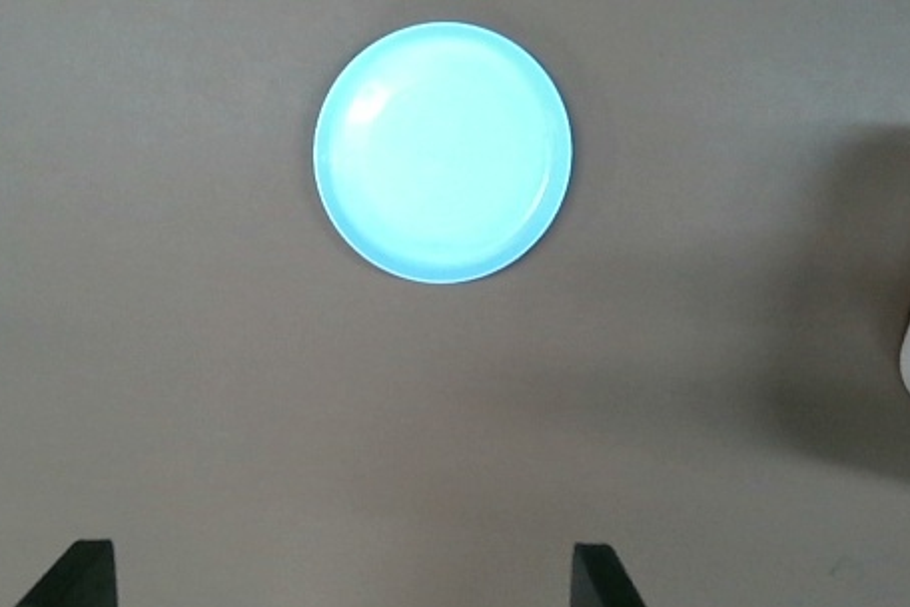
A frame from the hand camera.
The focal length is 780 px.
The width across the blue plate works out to 18.5 centimetres.
